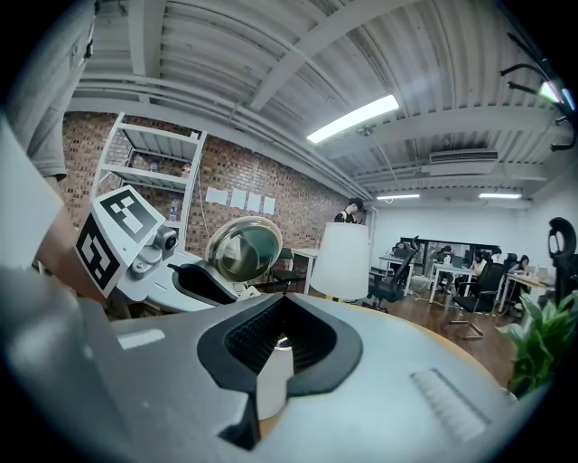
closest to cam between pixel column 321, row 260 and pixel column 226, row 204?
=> pixel column 321, row 260
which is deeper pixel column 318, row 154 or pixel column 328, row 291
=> pixel column 318, row 154
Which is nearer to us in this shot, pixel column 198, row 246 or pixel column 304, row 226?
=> pixel column 198, row 246
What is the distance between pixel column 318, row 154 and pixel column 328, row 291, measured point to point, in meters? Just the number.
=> 2.57
